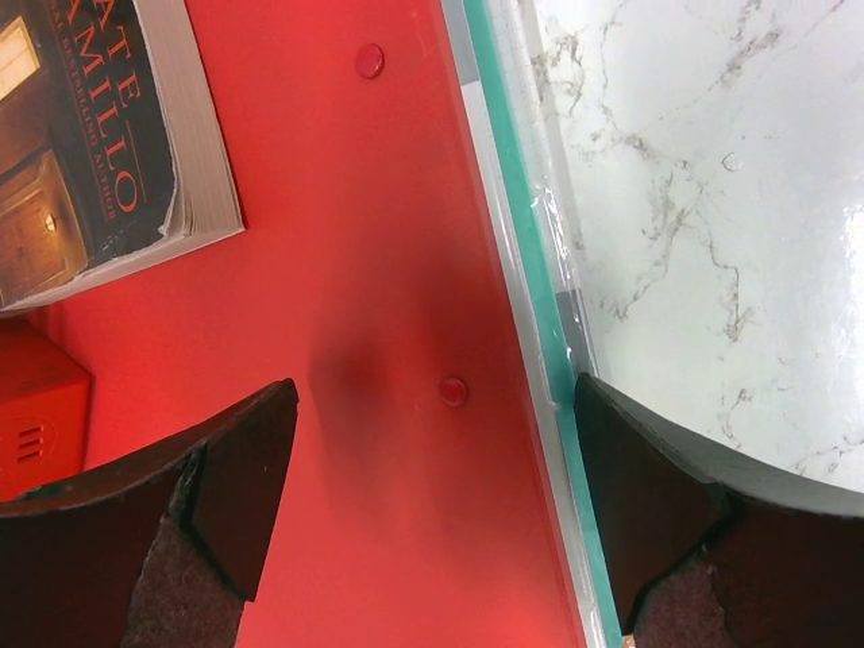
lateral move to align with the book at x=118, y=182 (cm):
left 9.6
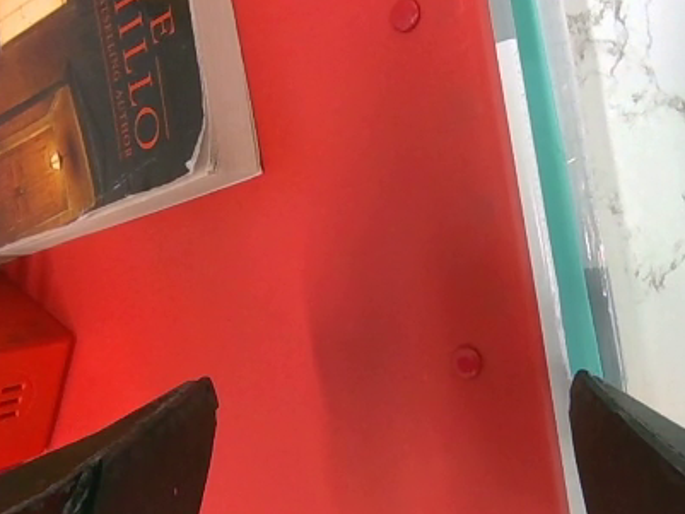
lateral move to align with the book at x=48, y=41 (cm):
left 11.2
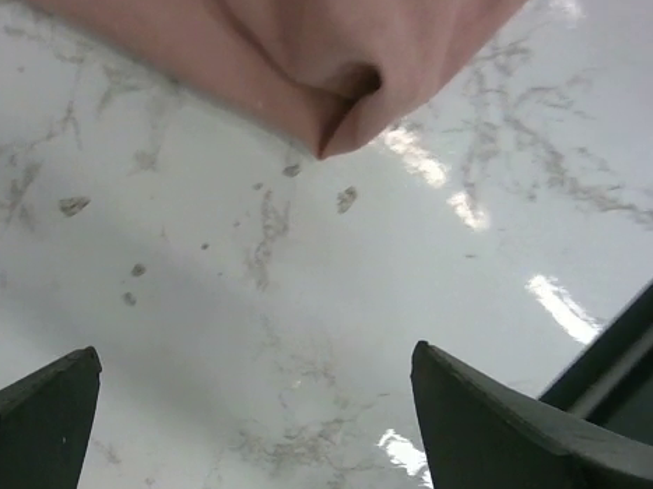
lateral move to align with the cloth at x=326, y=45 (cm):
right 2.3
